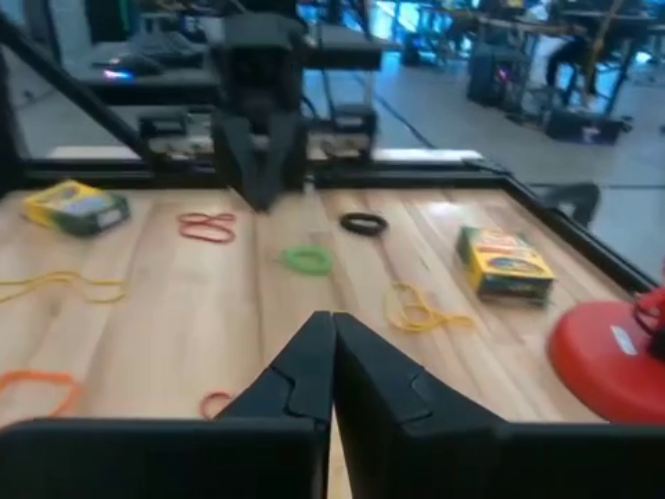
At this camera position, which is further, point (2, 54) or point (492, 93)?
point (492, 93)

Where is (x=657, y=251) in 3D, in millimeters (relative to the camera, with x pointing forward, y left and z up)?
(2394, -1639, -11)

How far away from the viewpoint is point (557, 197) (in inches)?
25.37

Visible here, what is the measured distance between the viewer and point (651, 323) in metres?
0.375

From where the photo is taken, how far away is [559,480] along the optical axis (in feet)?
0.124

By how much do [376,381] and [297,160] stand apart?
287 millimetres

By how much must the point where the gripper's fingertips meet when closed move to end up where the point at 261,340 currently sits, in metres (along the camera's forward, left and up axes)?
(0.271, 0.063, -0.059)

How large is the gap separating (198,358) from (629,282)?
1.460 ft

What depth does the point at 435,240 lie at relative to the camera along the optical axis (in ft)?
1.835

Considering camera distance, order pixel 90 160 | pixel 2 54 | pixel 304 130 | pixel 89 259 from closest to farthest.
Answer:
pixel 304 130, pixel 89 259, pixel 2 54, pixel 90 160

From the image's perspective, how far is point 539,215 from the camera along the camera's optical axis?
63.9 cm

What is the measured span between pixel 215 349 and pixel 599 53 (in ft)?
14.731

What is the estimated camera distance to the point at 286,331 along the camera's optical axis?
393 millimetres

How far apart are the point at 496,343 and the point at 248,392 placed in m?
0.383

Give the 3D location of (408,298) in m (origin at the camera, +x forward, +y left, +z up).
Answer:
(0.453, -0.074, -0.049)

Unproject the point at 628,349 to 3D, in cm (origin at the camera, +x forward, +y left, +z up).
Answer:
(37.4, -23.4, -8.0)

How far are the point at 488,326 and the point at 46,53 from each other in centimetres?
59.9

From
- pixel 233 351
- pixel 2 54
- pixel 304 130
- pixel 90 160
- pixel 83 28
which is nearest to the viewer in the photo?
pixel 304 130

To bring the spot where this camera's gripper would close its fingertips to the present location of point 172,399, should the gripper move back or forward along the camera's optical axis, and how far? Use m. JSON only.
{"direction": "forward", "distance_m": 0.208}

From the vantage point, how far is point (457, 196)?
26.87 inches

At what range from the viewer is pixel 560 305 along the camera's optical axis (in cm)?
46.6

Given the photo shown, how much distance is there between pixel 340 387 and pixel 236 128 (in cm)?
26.7

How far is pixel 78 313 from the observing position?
1.262ft

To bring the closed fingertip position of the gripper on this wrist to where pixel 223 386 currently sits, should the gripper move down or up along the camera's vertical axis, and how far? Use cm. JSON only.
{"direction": "down", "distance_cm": 8.5}

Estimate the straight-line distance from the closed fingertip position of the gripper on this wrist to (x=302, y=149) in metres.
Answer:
0.249

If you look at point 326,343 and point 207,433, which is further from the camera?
point 326,343

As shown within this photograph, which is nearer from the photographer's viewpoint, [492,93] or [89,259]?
[89,259]
